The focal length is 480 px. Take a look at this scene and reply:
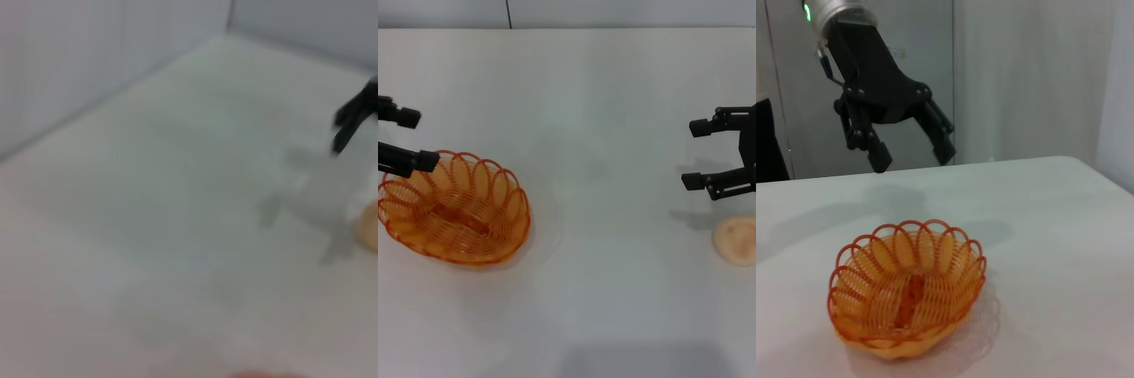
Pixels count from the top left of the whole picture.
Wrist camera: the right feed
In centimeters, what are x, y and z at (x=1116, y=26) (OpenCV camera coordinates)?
(27.5, -26.1, 77.6)

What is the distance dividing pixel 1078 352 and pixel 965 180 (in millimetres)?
401

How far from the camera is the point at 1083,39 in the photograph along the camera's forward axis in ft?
2.87

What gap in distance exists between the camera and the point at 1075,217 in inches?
26.42

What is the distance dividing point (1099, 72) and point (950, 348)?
595mm

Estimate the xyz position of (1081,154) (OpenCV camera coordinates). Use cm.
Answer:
(26.2, -6.6, 92.1)

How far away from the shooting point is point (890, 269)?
51.3 cm

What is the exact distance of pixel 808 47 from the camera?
1.64 meters

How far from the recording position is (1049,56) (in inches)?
39.74

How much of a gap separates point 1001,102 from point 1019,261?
0.81 metres

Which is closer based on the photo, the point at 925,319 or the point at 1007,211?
the point at 925,319

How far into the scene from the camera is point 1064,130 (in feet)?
3.21

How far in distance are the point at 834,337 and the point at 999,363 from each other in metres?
0.15

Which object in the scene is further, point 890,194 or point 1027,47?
point 1027,47

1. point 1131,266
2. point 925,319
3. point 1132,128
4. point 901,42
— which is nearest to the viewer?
point 925,319

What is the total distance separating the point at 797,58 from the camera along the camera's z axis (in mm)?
1648

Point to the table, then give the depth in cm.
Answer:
(793, 244), 58.8 cm

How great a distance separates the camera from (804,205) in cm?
68.7
